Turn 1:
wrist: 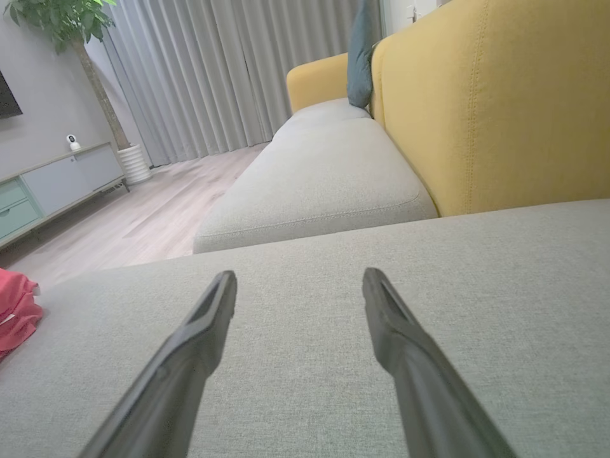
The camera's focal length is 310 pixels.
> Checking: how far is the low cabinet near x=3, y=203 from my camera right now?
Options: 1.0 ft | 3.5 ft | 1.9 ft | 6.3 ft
6.3 ft
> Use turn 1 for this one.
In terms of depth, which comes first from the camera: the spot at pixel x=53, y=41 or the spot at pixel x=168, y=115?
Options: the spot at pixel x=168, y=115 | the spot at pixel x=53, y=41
the spot at pixel x=53, y=41
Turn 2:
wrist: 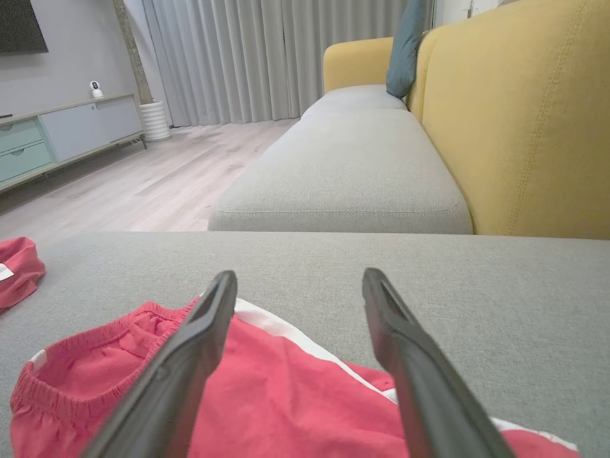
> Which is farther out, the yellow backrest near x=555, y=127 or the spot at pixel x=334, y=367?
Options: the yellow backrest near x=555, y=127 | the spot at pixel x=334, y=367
the yellow backrest near x=555, y=127
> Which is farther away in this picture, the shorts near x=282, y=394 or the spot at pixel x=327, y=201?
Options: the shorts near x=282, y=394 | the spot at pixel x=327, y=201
the spot at pixel x=327, y=201
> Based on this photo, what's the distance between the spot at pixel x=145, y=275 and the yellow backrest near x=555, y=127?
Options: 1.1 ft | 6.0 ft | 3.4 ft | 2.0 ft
2.0 ft
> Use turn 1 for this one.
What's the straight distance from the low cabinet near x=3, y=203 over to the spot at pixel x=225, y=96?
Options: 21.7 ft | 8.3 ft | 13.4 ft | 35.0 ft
8.3 ft
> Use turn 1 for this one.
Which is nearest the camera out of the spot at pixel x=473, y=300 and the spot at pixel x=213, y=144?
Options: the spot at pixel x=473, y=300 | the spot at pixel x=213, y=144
the spot at pixel x=473, y=300
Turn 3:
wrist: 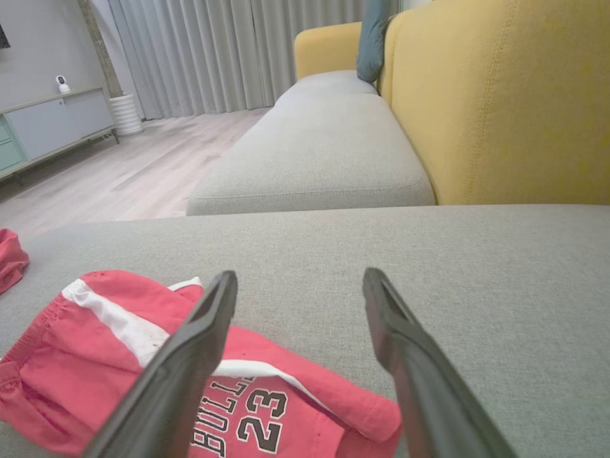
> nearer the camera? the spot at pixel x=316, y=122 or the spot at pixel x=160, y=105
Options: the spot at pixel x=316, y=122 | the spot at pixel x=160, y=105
the spot at pixel x=316, y=122
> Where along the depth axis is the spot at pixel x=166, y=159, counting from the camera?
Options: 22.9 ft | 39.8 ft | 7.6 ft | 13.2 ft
7.6 ft
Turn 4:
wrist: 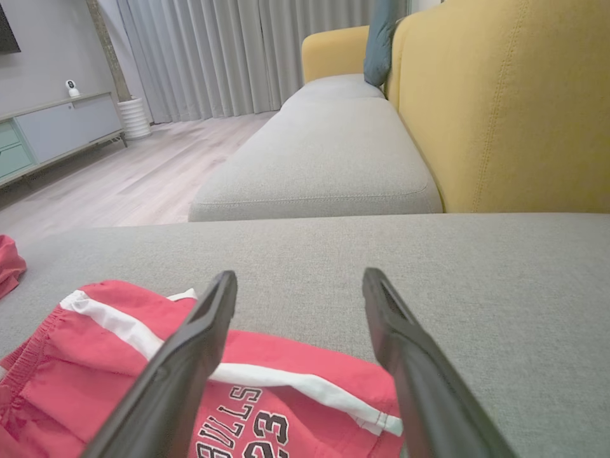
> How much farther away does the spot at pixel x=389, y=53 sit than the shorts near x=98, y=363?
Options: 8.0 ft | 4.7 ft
4.7 ft
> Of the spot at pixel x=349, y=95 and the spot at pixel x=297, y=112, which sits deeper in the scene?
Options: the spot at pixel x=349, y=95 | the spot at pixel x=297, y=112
the spot at pixel x=349, y=95
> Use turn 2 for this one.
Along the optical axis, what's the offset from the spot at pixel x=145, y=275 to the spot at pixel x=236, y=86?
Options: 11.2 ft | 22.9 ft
11.2 ft
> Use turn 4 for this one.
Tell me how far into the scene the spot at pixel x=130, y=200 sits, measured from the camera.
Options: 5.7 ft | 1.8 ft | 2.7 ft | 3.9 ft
5.7 ft
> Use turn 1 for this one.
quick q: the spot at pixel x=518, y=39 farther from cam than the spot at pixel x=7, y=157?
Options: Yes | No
No
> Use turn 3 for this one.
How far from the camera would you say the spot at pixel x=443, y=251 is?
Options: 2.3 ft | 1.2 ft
1.2 ft
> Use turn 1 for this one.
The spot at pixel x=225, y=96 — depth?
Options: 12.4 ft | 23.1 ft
12.4 ft
